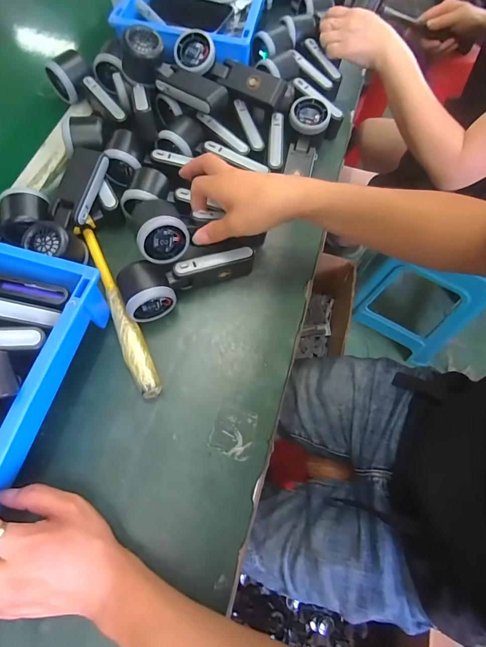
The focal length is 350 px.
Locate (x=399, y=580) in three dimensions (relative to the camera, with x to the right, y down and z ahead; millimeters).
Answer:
(204, 335, 458)

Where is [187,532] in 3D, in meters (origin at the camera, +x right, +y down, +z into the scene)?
(-0.057, 0.211, 0.355)

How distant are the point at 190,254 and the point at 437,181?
435 millimetres

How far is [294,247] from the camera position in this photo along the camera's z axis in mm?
481

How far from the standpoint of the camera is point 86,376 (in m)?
0.41

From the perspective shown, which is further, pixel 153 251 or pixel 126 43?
pixel 126 43

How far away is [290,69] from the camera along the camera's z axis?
0.56 m

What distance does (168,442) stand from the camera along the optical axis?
387 mm

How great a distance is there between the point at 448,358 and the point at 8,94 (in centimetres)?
160.8

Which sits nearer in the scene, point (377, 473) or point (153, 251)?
point (153, 251)

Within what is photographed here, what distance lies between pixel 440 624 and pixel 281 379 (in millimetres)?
355

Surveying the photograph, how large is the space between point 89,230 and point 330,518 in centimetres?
52.7

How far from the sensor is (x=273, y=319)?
43.9cm

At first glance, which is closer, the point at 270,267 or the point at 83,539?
the point at 83,539

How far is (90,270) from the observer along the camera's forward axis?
365mm

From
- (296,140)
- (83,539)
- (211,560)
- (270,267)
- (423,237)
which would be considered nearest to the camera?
(83,539)

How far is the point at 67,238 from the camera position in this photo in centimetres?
41.9

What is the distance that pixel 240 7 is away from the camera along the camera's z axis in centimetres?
57.6

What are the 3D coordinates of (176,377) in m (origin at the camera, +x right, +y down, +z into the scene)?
(-0.078, 0.064, 0.414)

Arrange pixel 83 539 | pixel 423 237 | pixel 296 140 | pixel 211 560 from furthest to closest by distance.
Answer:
pixel 296 140, pixel 423 237, pixel 211 560, pixel 83 539

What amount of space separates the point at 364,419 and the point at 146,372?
0.34 meters

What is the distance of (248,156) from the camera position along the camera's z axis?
1.617 feet
